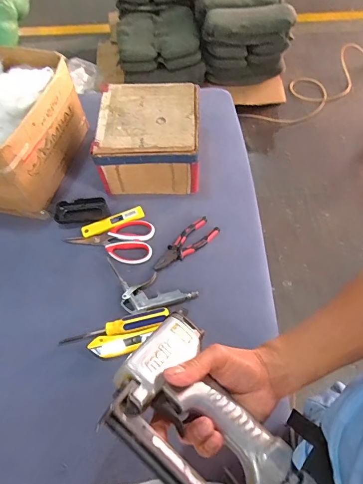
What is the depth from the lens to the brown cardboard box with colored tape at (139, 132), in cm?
76.0
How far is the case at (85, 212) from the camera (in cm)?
73.9
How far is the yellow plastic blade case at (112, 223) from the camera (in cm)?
72.5
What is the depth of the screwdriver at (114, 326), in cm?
60.2
